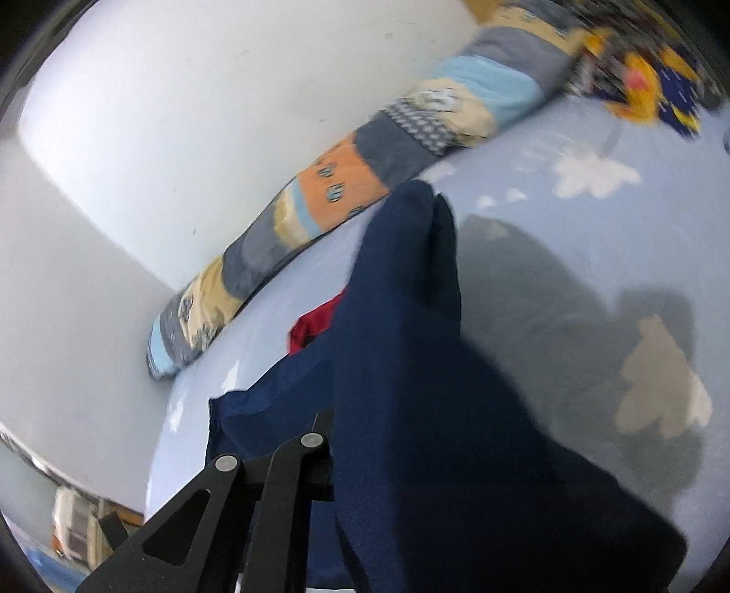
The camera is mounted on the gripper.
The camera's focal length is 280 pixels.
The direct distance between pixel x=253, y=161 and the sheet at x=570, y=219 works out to 103.6 cm.
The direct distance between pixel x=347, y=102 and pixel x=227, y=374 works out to 95.3 cm.
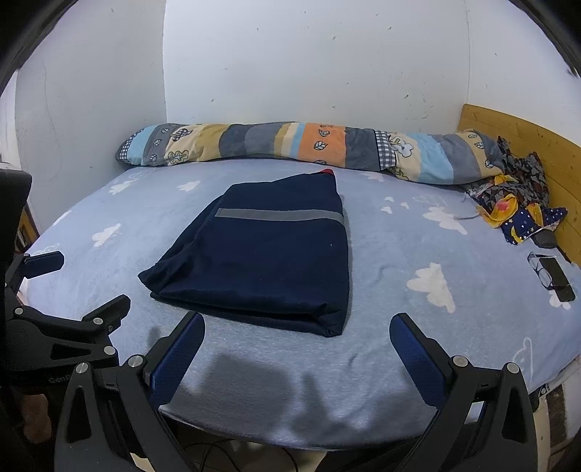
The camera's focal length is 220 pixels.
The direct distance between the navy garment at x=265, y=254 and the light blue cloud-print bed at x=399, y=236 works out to 26.7 cm.
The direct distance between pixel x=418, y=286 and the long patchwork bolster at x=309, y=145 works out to 61.3 cm.
